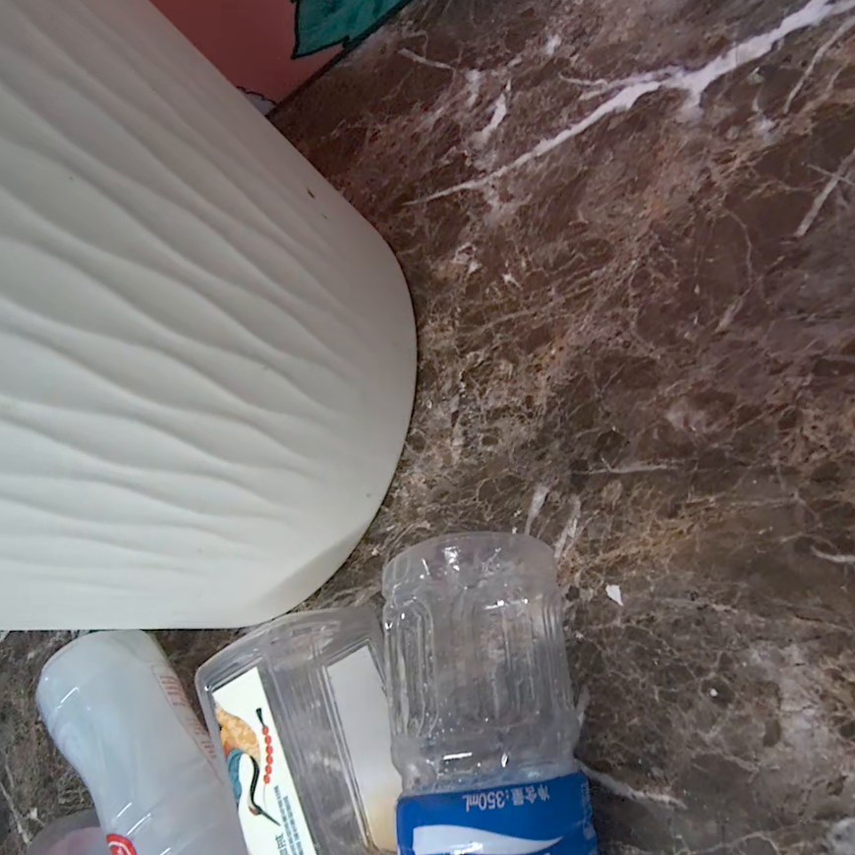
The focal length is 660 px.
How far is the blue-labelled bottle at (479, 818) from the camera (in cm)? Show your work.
Actual size ≈ 5.9 cm
Edge pixels: (397, 824), (589, 812)
Size in pixels = sqrt((589 - 397)^2 + (824 - 812)^2) = 192 px
Distance = focal length * actual size / size in pixels = 660 * 5.9 / 192 = 20.3 cm
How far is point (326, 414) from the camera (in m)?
0.260
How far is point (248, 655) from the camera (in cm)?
23.5
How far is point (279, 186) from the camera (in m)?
0.243
